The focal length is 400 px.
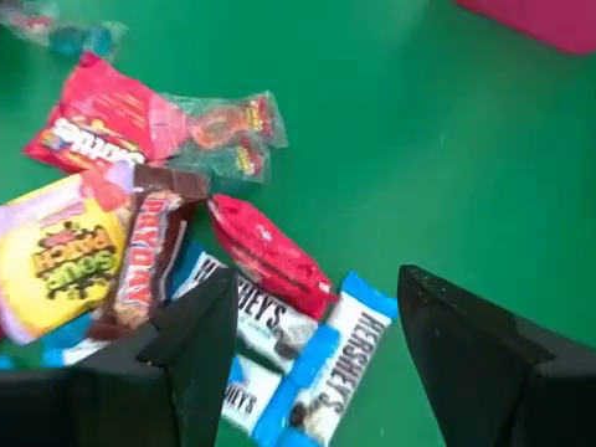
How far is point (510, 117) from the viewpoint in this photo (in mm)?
261

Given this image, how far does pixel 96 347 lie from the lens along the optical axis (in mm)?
187

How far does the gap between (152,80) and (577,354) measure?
25.6 cm

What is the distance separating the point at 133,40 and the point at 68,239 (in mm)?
139

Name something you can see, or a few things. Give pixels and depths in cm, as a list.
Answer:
- blue-and-white bar (337, 354): 20.6 cm
- yellow packet (50, 253): 19.9 cm
- brown bar (144, 253): 19.3 cm
- red packet (88, 128): 22.7 cm

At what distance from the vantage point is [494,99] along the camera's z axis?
0.264m

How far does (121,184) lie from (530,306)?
23.8 cm

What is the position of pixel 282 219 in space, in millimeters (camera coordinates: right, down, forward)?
(-9, -3, 233)

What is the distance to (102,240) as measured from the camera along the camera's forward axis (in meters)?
0.208

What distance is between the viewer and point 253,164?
0.219m

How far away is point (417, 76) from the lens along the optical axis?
265 millimetres

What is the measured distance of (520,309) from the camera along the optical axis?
22.9 centimetres

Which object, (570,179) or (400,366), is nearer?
(400,366)

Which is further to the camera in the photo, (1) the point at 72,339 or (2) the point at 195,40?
(2) the point at 195,40

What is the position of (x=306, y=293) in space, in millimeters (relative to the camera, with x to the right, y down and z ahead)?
(4, 35, 204)

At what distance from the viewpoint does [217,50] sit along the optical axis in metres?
0.260

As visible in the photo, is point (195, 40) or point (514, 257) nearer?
point (514, 257)

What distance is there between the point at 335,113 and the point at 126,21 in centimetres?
15.3
